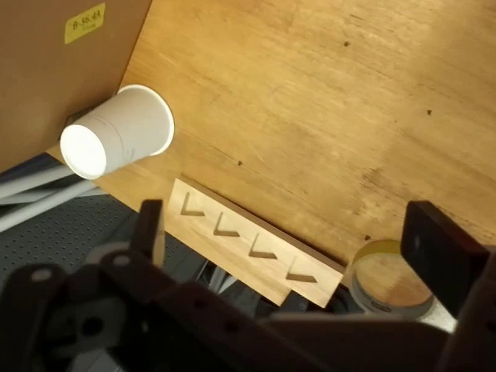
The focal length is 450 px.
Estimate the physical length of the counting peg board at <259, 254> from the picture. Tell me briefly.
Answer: I'd put the counting peg board at <259, 254> at 215 mm.
